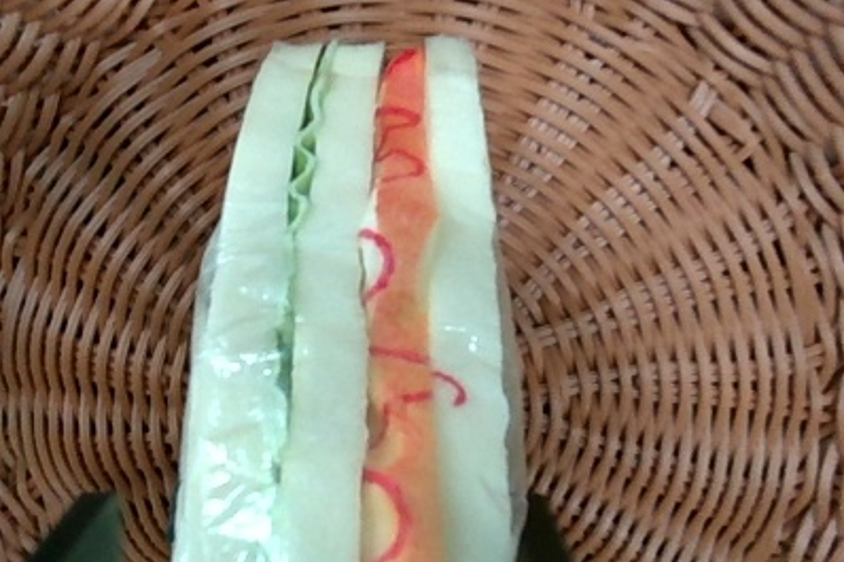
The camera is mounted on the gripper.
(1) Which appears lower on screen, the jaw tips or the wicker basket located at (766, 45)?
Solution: the jaw tips
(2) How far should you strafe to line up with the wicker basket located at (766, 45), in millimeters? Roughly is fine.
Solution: 99 millimeters right
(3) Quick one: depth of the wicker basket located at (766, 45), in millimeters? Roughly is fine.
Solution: 183 millimeters
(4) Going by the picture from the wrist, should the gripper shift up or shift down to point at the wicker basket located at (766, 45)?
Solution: up
